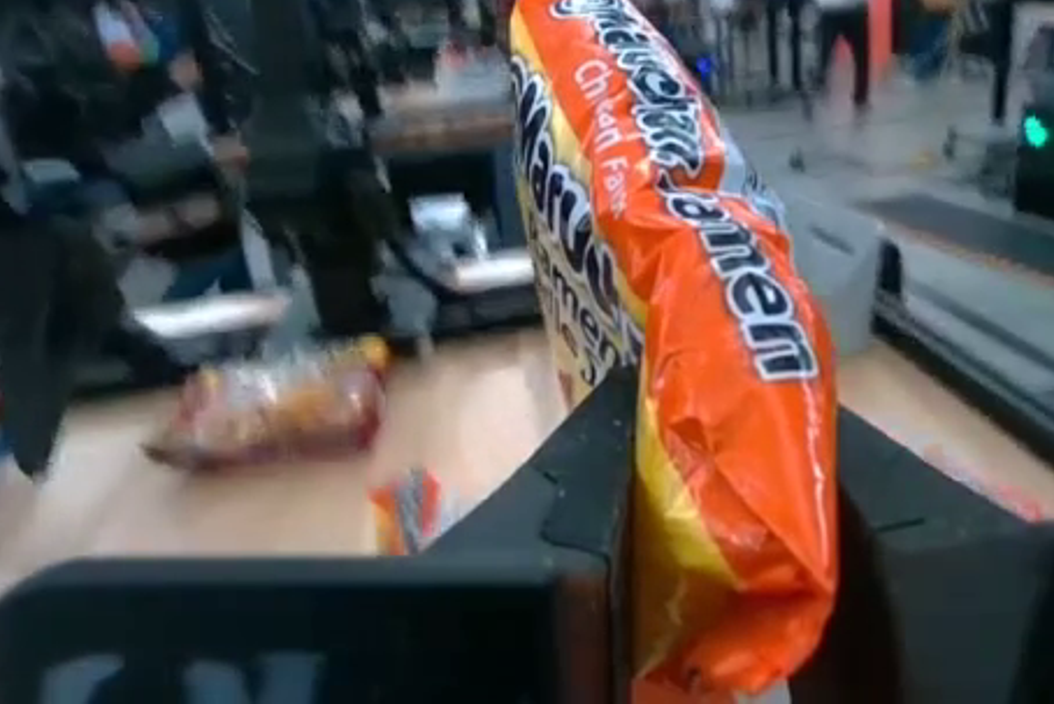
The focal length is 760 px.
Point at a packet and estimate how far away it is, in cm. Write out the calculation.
Position in the image: (291, 405)
Edges: (160, 429), (382, 392)
Size in the image = √((382 − 160)² + (429 − 392)²) = 225 px
Actual size ≈ 12.7 cm
Distance = focal length × actual size / size in the image = 760 × 12.7 / 225 = 42.9 cm
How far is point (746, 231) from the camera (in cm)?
8.5
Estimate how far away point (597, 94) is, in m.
0.107
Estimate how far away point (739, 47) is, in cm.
471.3
